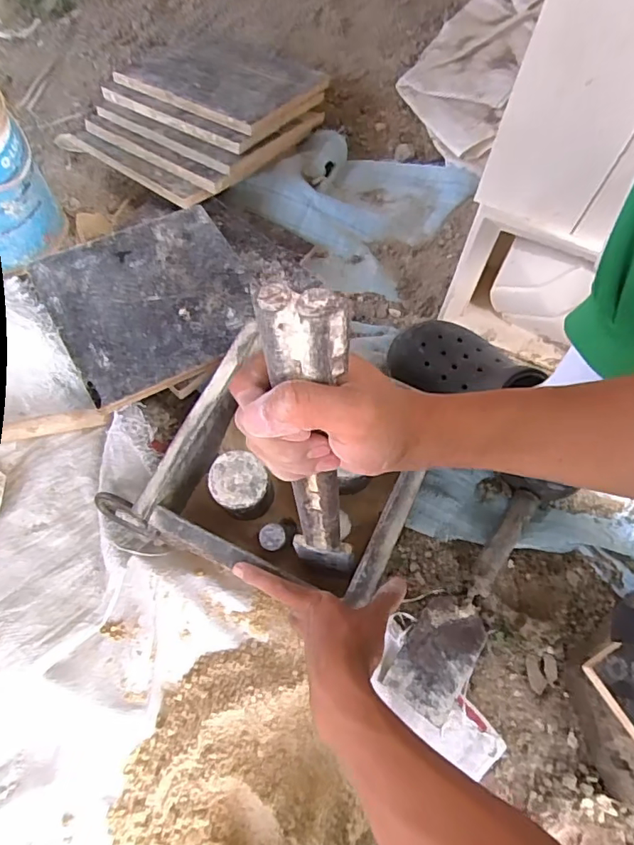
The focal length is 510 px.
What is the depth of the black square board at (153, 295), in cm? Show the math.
Edge pixels: (63, 344), (244, 267)
Real span ≈ 24.7 cm
Apparent span = √((244 - 63)² + (344 - 267)²) = 197 px
Distance from the camera = focal length × real span / apparent span = 510 × 24.7 / 197 = 63.9 cm
